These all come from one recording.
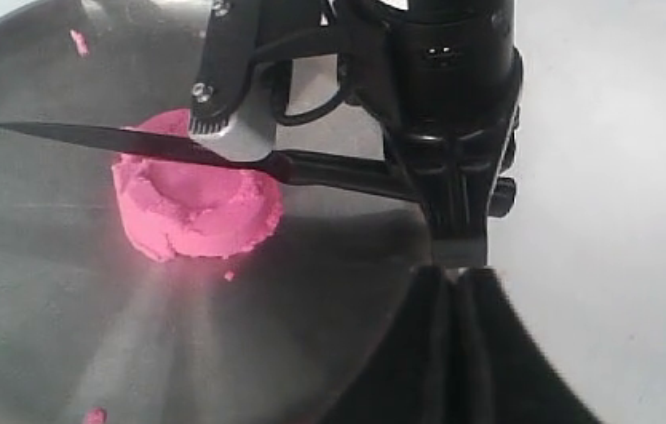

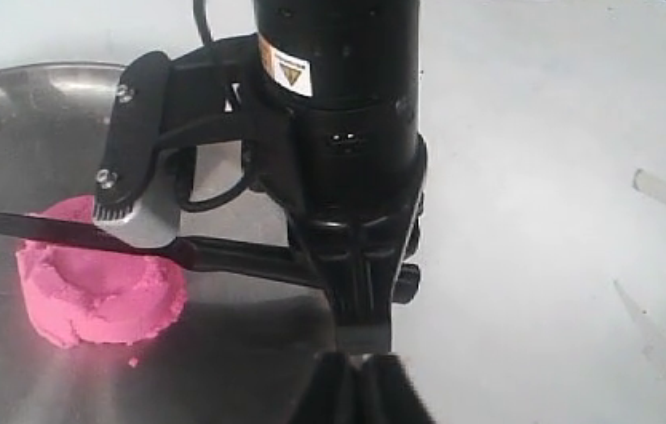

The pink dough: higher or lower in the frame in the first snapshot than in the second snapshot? higher
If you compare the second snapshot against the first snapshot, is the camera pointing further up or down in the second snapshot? up
